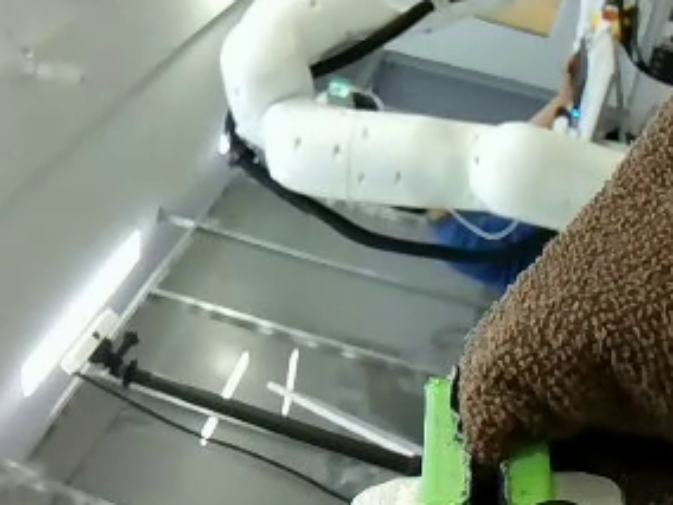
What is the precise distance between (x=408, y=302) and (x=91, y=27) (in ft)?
6.837

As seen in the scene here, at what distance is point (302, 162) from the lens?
0.988 meters

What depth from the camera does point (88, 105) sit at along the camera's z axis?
3.090 m

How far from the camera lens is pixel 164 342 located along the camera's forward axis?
3850 mm

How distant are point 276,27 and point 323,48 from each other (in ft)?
0.203

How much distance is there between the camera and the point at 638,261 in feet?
0.366

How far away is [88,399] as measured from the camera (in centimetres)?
349.5

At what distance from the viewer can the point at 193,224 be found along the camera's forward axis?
436.1cm

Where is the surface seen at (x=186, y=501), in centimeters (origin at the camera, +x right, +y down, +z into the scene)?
(-56.6, 95.5, 318.1)

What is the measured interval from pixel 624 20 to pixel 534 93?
11.891 ft

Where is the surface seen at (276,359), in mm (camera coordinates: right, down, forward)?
(-268, 480, 3851)

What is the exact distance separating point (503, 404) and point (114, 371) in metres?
0.723

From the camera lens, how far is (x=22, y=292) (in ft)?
9.816

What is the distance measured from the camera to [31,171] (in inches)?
111.10

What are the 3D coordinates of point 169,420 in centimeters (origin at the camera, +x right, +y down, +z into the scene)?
(-67.9, 69.6, 346.2)

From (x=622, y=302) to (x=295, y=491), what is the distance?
3316 millimetres

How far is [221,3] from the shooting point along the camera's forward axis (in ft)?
13.248

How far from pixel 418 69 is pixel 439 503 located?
5.965m
